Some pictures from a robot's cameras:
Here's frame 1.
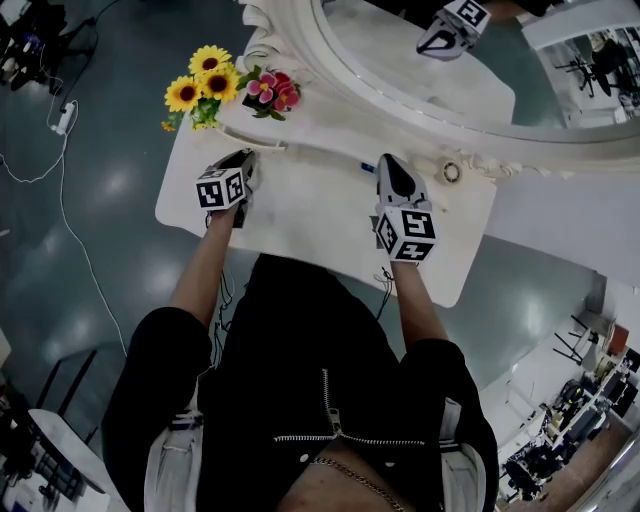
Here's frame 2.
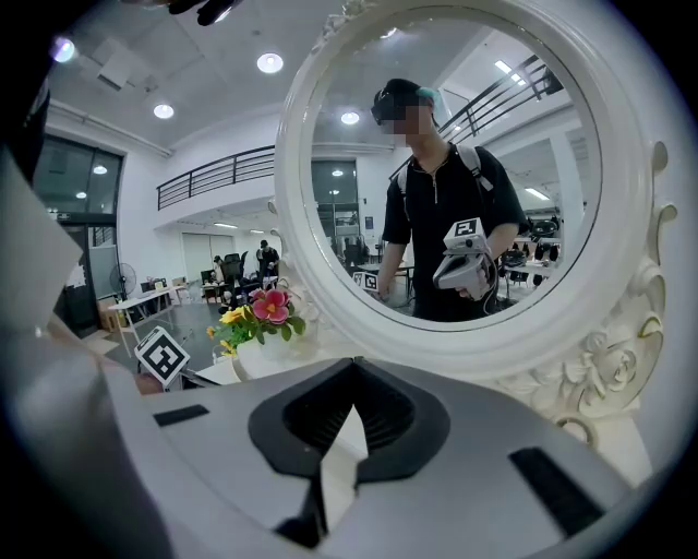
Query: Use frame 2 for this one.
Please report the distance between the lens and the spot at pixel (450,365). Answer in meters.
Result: 0.159
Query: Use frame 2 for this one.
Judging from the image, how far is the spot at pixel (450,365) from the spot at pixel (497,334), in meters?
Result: 0.062
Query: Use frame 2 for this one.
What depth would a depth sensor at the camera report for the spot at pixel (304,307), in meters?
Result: 0.316
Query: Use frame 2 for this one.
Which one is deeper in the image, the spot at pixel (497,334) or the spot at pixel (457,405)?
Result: spot at pixel (497,334)
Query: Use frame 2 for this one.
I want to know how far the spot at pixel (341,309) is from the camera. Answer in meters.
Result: 0.242
